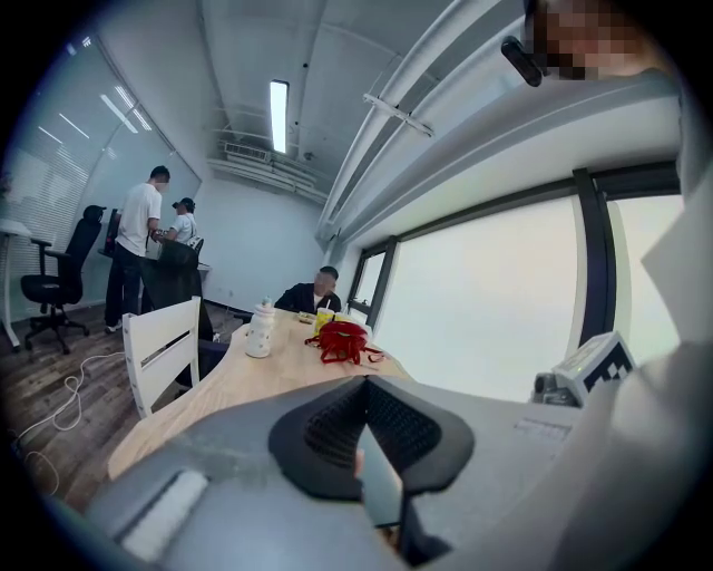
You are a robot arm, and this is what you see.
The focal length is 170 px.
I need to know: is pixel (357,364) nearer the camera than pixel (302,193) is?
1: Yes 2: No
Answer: 1
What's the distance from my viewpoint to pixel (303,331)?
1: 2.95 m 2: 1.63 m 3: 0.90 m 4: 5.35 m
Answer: 3
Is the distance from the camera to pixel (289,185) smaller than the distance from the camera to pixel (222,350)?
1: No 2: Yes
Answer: 1
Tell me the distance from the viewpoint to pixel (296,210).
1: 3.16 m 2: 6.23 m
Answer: 1
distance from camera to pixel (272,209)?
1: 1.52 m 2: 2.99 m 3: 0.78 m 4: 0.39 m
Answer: 2
